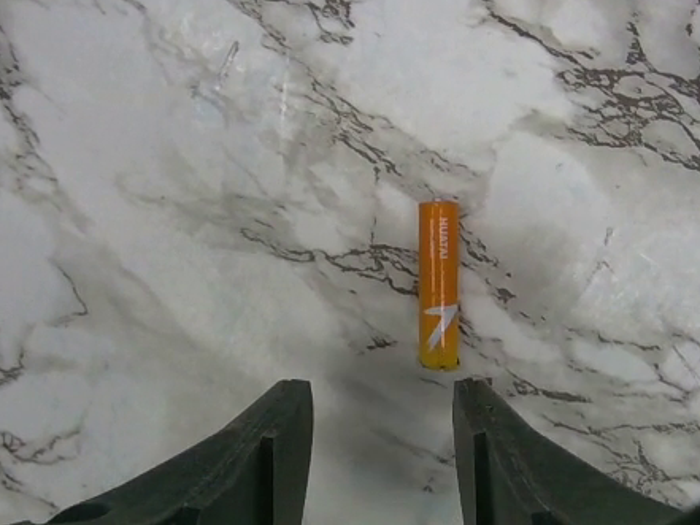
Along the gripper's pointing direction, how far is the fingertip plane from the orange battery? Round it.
Around 2 cm.
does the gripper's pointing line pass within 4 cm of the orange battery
Yep.
